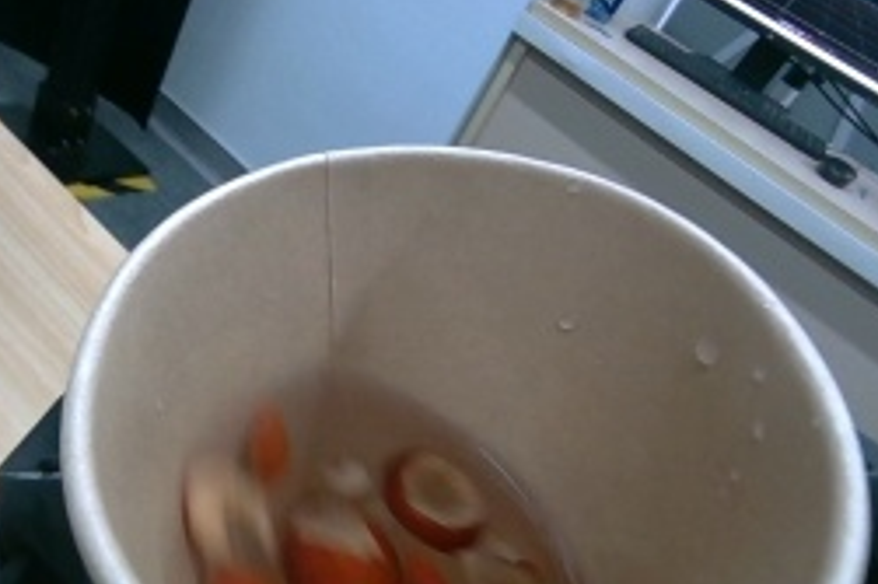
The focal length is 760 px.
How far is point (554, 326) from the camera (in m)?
0.109
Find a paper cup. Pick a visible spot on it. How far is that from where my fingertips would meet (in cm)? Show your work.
Where the fingertips would meet: pixel (411, 379), depth ≈ 11.2 cm
Paper cup: pixel (589, 372), depth ≈ 10.6 cm
Ahead = object depth - fingertip depth = 10.6 - 11.2 = -0.6 cm
Right of the fingertips ≈ 2.4 cm
Down from the fingertips ≈ -0.1 cm
Straight-line distance = √(ahead² + right² + down²) = √((-0.6)² + 2.4² + (-0.1)²) = 2.5 cm
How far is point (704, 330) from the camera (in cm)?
8.7
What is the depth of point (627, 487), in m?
0.099
